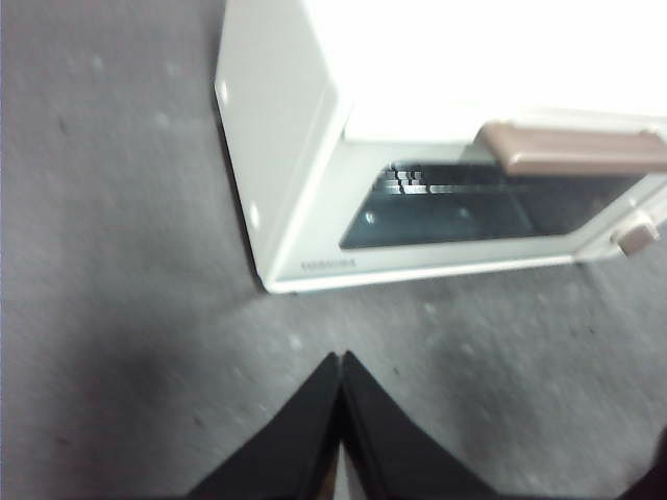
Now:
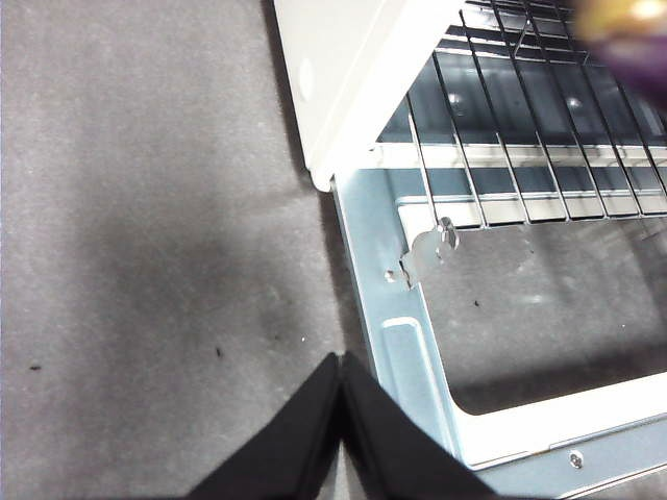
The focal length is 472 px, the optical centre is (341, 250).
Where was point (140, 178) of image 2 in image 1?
[134, 294]
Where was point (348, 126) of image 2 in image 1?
[285, 251]
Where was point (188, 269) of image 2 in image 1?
[172, 359]
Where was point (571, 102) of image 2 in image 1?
[460, 211]
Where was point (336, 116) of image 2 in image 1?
[276, 244]
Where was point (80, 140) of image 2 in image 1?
[89, 268]
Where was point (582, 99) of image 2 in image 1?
[468, 208]
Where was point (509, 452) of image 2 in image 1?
hidden
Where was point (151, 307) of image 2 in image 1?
[145, 391]
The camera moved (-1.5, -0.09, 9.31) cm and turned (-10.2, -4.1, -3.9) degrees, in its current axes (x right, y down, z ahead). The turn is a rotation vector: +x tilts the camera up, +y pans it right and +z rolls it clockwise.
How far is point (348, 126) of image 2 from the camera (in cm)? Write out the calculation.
Same point in image 1: (285, 251)
Lens distortion: small
Without the rotation = (285, 251) rotated by (10.2, 4.1, 3.9) degrees = (321, 164)
Disparity in y = 164 - 126 = 38 px
Pixels from centre = 164 - 250 = -86 px
Depth = (focal length · move down - pixels from centre · move ahead) / disparity = (472 · (-0.09) - (-86) · 9.31) / 38 = (-42.48 - (-800.66)) / 38 = 758.18 / 38 = 20.0 cm
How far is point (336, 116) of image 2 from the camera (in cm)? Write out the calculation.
Same point in image 1: (276, 244)
Lens distortion: small
Without the rotation = (276, 244) rotated by (10.2, 4.1, 3.9) degrees = (313, 156)
Disparity in y = 156 - 116 = 40 px
Pixels from centre = 156 - 250 = -94 px
Depth = (focal length · move down - pixels from centre · move ahead) / disparity = (472 · (-0.09) - (-94) · 9.31) / 40 = (-42.48 - (-875.14)) / 40 = 832.66 / 40 = 20.8 cm
